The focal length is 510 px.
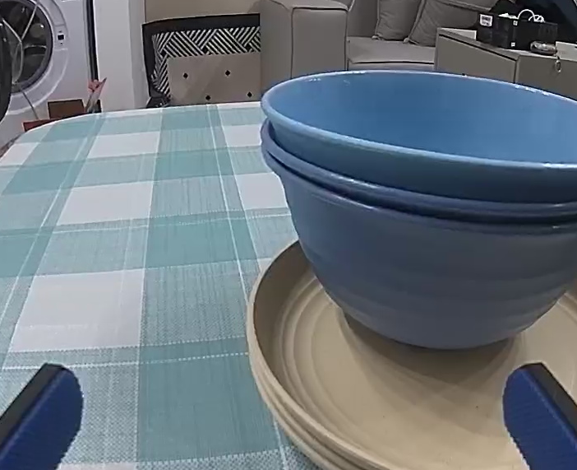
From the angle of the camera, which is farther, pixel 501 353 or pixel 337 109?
pixel 337 109

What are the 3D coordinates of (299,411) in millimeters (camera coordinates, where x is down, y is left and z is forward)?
(58, -4, 160)

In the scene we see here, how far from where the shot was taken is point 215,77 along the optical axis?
2.228 m

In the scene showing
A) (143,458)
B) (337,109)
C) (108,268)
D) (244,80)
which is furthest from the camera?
(244,80)

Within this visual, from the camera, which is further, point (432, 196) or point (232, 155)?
point (232, 155)

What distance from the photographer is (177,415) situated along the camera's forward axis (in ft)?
0.701

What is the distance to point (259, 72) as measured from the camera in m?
2.243

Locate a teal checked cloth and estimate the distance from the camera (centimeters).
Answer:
(101, 250), 33.8 centimeters

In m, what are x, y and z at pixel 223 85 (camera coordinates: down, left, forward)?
(-0.692, 0.304, 2.253)

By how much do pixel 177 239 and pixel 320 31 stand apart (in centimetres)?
128.2

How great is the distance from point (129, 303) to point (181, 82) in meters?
2.098

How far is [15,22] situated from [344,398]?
69.56 inches

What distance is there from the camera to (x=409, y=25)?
1896mm

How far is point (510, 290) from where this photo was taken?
0.164 meters

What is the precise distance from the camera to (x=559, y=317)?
0.793 ft

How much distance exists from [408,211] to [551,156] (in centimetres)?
13.4

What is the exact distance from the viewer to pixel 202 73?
7.243 feet

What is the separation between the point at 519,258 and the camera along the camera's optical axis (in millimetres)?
153
